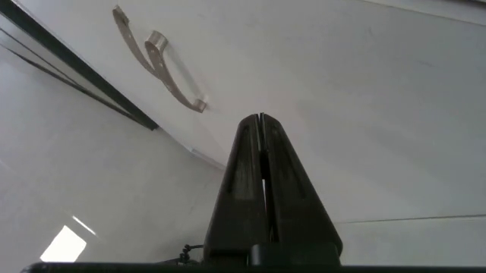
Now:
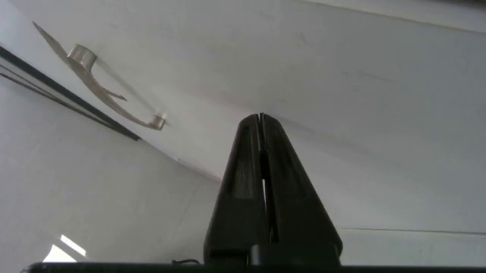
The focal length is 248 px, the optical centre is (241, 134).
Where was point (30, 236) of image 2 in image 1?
[46, 216]
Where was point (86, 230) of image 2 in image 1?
[99, 214]
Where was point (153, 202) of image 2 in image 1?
[165, 191]
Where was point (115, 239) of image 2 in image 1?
[127, 224]
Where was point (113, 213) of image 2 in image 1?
[126, 199]
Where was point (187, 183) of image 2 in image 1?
[199, 174]
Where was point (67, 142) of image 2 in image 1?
[84, 129]
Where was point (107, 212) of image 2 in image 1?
[120, 198]
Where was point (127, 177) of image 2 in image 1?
[141, 166]
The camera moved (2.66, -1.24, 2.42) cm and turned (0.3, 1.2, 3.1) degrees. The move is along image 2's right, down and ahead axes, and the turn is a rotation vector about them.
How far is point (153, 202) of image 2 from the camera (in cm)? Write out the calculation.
Same point in image 1: (165, 191)
Lens distortion: small
With the camera's turn undone = (165, 191) rotated by (-0.3, -1.2, -3.1) degrees = (162, 197)
Shift in x = 162 - 153 = 9 px, too small to triangulate
Depth by eye ~ 91.3 cm
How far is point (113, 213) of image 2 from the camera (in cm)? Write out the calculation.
Same point in image 1: (126, 199)
Lens distortion: small
With the camera's turn undone = (126, 199) rotated by (-0.3, -1.2, -3.1) degrees = (123, 207)
Shift in x = 123 - 113 = 10 px
Pixels from centre = 123 - 241 = -118 px
Depth = (focal length * move right - pixels from centre * move ahead) / shift = (248 * 2.66 - (-118) * 2.42) / 10 = (659.68 - (-285.56)) / 10 = 945.24 / 10 = 94.5 cm
